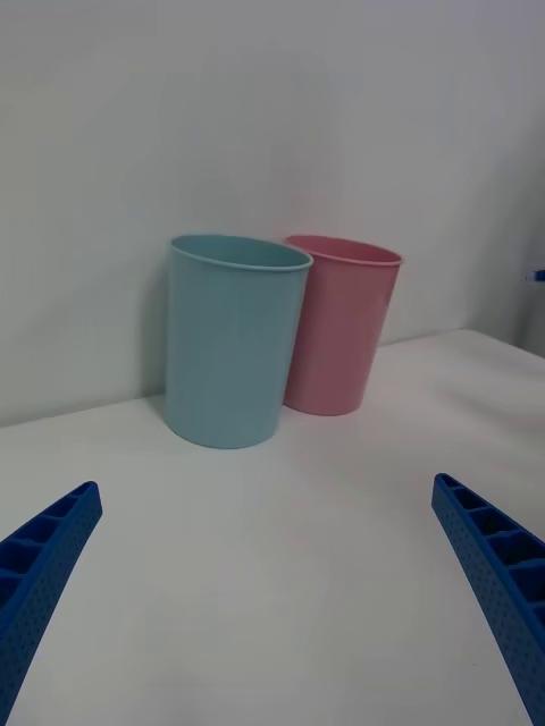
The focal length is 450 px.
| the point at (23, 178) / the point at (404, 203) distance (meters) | 0.592 |
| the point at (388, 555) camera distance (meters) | 0.399 |
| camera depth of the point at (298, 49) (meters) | 0.545 |
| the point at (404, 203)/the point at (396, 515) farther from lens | point at (404, 203) |
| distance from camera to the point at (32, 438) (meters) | 0.489 |
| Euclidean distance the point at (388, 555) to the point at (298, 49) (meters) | 0.584 |
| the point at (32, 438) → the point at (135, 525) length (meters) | 0.183 |
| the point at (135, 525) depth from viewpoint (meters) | 0.394 |
